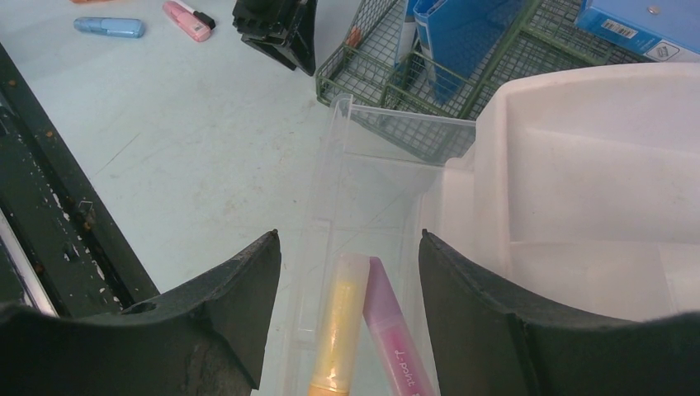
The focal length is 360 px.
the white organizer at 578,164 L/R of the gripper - Right
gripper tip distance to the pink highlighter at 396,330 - 3.8 in
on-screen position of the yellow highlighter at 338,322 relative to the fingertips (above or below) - Below
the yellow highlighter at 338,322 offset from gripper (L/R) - 0.3 in to the left
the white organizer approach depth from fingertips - 2.9 in
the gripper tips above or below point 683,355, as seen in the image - Above
